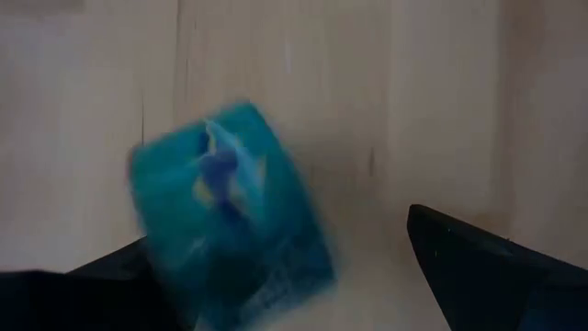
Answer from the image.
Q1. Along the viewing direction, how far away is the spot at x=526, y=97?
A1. 121 millimeters.

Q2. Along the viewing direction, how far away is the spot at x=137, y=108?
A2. 139 millimeters.

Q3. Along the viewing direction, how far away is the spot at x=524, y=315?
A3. 61 millimeters.

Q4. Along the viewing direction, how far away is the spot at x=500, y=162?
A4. 121 millimeters.

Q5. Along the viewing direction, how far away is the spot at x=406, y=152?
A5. 125 millimeters.

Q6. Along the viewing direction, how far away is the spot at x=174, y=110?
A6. 137 millimeters.

